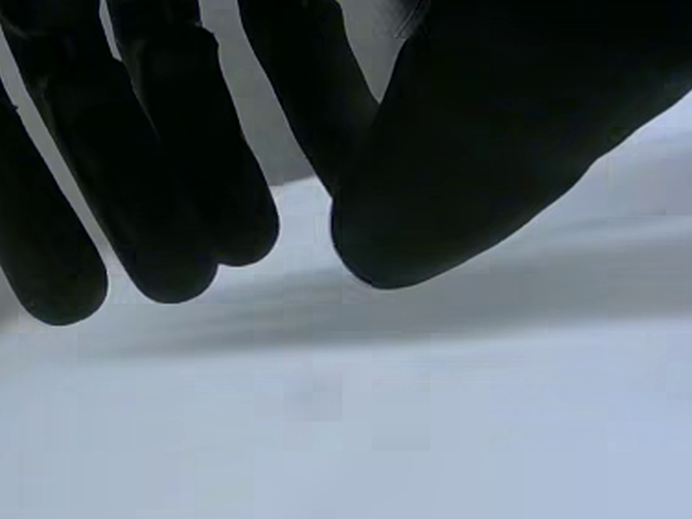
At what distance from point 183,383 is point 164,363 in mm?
43

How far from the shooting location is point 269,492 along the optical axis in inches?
11.45

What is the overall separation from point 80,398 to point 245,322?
12.0cm

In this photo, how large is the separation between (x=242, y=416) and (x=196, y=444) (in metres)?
0.027

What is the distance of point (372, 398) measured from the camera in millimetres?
335

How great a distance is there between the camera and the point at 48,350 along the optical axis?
1.911 feet

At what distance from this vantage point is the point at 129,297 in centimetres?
64.5

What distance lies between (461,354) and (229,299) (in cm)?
23.1

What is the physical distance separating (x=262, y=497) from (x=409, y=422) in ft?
0.229

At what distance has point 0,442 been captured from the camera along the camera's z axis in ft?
1.425

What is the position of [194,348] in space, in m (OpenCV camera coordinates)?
(-0.099, 0.058, 0.460)

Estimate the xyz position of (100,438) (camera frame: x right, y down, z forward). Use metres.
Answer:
(-0.138, 0.101, 0.388)

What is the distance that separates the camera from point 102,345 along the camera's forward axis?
542mm

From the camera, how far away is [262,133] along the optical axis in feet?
3.949

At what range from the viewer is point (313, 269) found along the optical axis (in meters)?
0.516

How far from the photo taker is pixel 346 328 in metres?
0.410

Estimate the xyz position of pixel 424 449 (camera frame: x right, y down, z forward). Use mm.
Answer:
(30, 75, 286)
